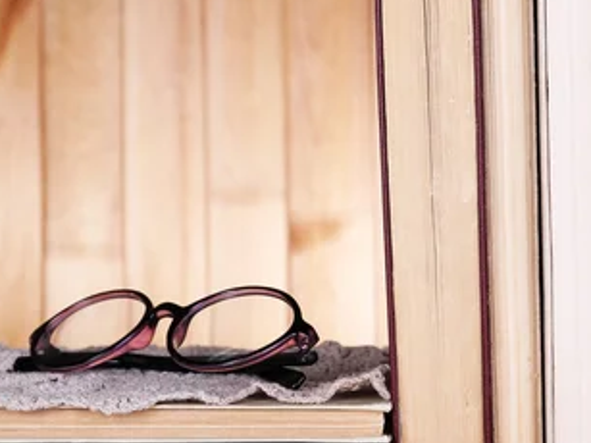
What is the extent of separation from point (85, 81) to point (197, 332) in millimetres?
275

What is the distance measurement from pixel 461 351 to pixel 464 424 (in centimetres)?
4

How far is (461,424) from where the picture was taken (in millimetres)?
577

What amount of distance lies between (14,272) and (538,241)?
738mm

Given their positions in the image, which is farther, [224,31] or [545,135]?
[224,31]

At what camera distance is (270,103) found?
46.1 inches

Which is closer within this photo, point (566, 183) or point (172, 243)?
point (566, 183)

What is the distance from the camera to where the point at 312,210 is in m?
1.17

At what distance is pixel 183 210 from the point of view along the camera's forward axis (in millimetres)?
1182

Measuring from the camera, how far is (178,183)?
46.5 inches

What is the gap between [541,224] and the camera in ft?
1.88

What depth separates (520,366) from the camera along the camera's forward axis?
58cm

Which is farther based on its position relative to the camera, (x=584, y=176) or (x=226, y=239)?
(x=226, y=239)

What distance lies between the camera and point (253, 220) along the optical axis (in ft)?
3.87

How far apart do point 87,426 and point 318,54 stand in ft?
2.16

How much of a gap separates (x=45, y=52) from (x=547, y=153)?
731 millimetres

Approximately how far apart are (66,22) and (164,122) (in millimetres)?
141

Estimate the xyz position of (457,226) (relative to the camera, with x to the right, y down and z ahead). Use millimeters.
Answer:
(81, 2, 577)

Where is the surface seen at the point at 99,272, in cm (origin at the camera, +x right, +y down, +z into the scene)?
(-20, 5, 119)

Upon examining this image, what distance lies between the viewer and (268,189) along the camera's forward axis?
1176 millimetres

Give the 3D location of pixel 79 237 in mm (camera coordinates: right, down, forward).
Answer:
(-216, 17, 1188)
